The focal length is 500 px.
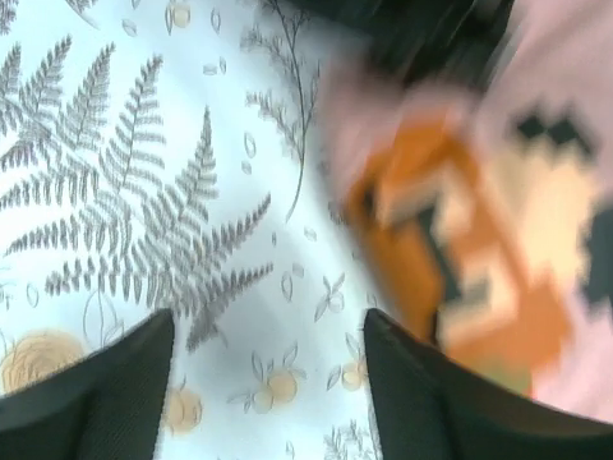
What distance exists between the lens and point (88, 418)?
0.260 feet

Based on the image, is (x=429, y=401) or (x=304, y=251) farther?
(x=304, y=251)

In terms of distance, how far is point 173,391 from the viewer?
0.20 meters

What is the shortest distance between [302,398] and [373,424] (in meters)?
0.03

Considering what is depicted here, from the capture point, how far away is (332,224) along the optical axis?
0.21m

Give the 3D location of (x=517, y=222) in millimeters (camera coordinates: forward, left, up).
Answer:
(185, -75, 2)

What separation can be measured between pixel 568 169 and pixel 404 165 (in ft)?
0.21

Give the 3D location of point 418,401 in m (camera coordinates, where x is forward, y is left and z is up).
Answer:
(0.095, -0.021, -0.033)

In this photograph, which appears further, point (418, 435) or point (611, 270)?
point (611, 270)

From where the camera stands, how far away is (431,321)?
17.6 cm

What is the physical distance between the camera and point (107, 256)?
20.1 centimetres

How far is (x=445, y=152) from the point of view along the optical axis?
186mm

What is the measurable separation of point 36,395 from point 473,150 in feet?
0.52

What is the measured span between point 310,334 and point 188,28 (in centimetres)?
13.4

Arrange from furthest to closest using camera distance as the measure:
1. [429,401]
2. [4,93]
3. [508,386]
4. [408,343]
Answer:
[4,93]
[508,386]
[408,343]
[429,401]

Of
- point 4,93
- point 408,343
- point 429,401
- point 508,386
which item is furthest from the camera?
point 4,93

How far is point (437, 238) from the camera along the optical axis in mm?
181

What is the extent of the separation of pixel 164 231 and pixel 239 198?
0.111 ft

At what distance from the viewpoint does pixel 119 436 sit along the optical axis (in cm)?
9.5

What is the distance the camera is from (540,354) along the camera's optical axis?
181 mm

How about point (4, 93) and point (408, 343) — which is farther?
point (4, 93)

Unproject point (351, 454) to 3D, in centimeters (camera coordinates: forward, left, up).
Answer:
(20.8, -1.9, -9.4)

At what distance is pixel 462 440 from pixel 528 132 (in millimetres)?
146
